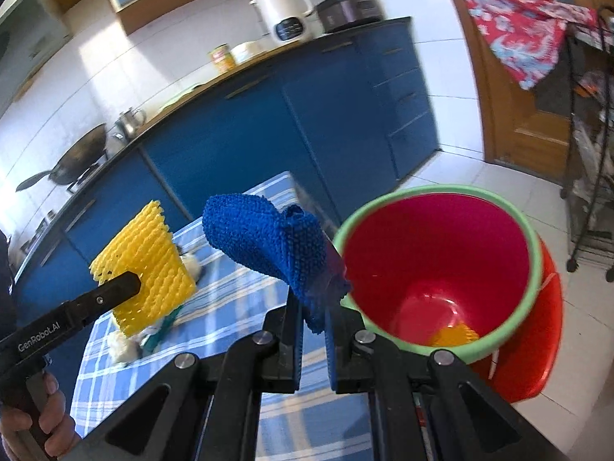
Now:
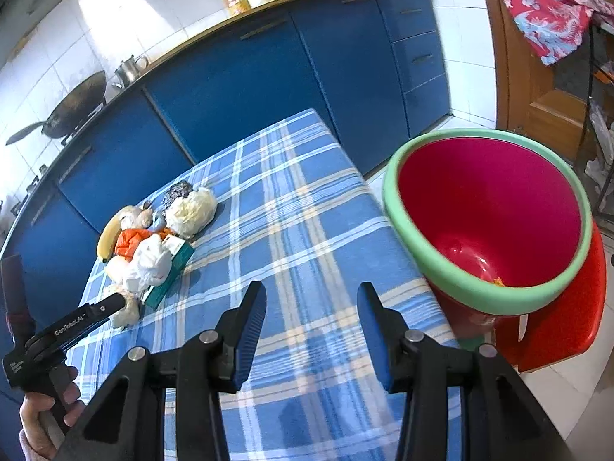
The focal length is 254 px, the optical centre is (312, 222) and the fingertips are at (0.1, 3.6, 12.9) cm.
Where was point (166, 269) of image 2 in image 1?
[160, 320]
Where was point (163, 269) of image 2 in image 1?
[157, 320]
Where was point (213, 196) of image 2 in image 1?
[196, 261]
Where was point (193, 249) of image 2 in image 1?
[181, 305]
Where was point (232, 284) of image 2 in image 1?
[208, 337]
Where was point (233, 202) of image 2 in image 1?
[214, 266]
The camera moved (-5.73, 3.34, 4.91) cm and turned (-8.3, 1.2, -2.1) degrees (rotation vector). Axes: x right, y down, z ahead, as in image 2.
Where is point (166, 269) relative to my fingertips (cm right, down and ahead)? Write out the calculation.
Same point in image 1: (160, 320)
Lens distortion: too large to triangulate
Depth ≈ 22.4 cm
Right of the camera ≈ -14.8 cm
Down from the camera ≈ 4.7 cm
From the fingertips = (right, down, depth) - fingertips = (-14.8, 4.7, 22.4) - (0.1, 3.6, 12.9) = (-14.9, 1.1, 9.5) cm
Would closing now pinch that exact spot? no
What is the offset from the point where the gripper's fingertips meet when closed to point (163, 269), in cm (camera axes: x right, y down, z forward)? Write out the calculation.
Same point in image 1: (157, 320)
Lens distortion: too large to triangulate
Depth ≈ 21.8 cm
Right of the camera ≈ -14.9 cm
Down from the camera ≈ 4.6 cm
From the fingertips = (right, down, depth) - fingertips = (-14.9, 4.6, 21.8) - (0.1, 3.6, 12.9) = (-15.0, 1.0, 8.9) cm
Would closing now pinch that exact spot? no
